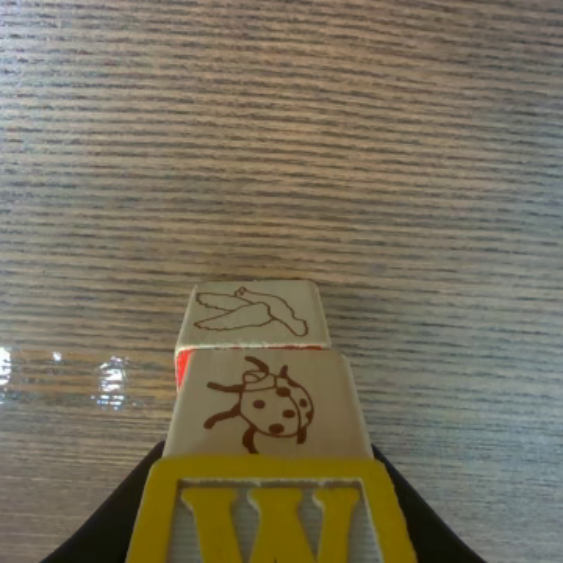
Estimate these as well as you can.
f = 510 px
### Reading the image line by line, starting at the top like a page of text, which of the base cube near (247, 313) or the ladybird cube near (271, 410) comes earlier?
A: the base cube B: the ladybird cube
A: the base cube

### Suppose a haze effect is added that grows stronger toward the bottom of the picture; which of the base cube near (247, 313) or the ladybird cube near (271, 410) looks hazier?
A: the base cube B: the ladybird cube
B: the ladybird cube

